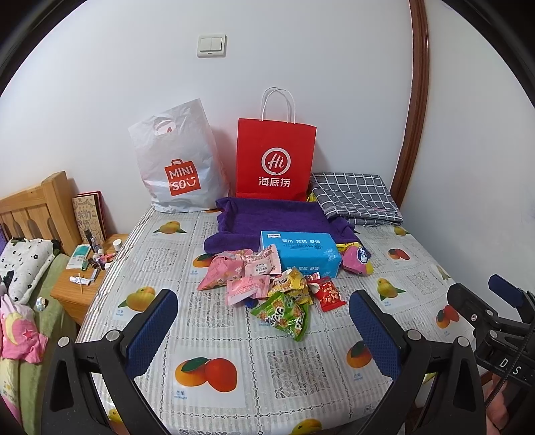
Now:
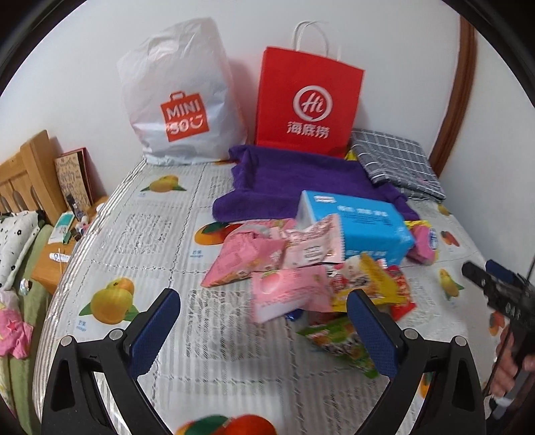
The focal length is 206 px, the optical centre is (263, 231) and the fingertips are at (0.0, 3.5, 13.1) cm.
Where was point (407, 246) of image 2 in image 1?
[336, 262]
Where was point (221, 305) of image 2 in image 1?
[208, 300]
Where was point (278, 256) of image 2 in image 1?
[240, 270]
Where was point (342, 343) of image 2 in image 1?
[273, 315]
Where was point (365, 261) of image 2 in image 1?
[291, 270]
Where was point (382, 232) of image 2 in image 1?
[313, 253]
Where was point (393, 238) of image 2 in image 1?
[322, 257]
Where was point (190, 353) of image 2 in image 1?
[189, 324]
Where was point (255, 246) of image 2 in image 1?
[226, 264]
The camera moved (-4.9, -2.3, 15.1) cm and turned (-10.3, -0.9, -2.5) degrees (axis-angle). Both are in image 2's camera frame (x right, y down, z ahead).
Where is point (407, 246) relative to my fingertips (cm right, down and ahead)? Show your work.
Same point in image 1: (336, 262)
Lens distortion: too large to triangulate
Estimated depth ≈ 22.9 cm
Right of the camera ≈ 19.6 cm
Down from the camera ≈ 2.0 cm
Offset = (right, down, depth) − fingertips = (19.6, 2.0, 22.9) − (0.0, 3.5, 13.1) = (19.6, -1.5, 9.8) cm
Would the fingertips close on that exact spot? no
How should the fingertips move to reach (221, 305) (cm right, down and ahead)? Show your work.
Same point in image 1: (208, 300)
Lens distortion: small
Without the rotation = (208, 300) rotated by (10.3, 0.9, 2.5) degrees = (212, 258)
Parallax in y = 258 − 305 = -47 px
Pixels from centre = 258 − 231 = 27 px
Depth = (focal length × move down − pixels from centre × move ahead) / parallax = (206 × (-2.3) − 27 × 15.1) / (-47) = (-473.8 − 407.7) / (-47) = -881.5 / (-47) = 18.8 cm
Right of the camera ≈ -4.1 cm
Down from the camera ≈ 7.1 cm
Offset = (right, down, depth) − fingertips = (-4.1, 7.1, 18.8) − (0.0, 3.5, 13.1) = (-4.1, 3.6, 5.7) cm
Would the fingertips close on that exact spot? no
